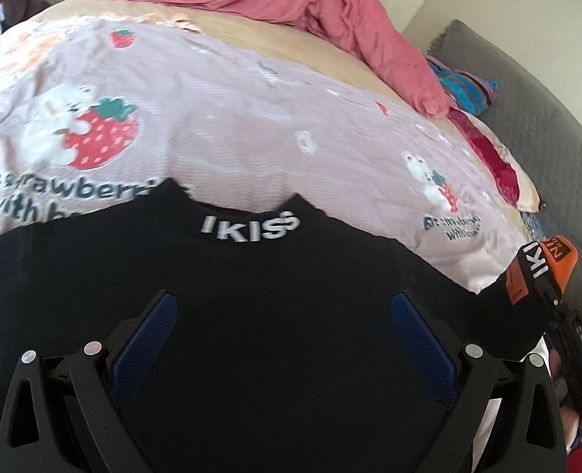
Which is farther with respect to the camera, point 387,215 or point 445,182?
point 445,182

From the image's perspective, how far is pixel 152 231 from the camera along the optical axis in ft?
0.590

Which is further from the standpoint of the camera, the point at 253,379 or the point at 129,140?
the point at 129,140

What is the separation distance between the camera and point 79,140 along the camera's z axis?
0.192 meters

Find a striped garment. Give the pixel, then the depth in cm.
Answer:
(465, 87), 105.9 cm

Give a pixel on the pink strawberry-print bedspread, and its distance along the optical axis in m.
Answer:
[239,112], 0.313 m

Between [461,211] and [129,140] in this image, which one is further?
[461,211]

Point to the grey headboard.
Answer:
(559, 120)

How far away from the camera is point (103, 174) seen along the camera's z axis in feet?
0.640

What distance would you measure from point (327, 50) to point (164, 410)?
3.365ft

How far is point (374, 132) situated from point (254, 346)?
434 millimetres

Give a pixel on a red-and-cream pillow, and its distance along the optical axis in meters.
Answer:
(500, 163), 0.839 meters

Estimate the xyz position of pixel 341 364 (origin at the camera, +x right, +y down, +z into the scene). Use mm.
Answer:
(41, 104, 194)

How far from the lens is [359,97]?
1.727ft

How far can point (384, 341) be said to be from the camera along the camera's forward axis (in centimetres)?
21.9

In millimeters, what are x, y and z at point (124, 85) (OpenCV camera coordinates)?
(-220, -199, 255)

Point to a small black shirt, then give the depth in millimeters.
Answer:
(239, 291), 193 millimeters

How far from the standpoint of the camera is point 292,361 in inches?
7.11

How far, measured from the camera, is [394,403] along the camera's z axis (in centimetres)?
19.0

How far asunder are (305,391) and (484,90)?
171.3 cm

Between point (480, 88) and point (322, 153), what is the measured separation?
1468mm

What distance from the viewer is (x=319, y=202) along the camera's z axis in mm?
292
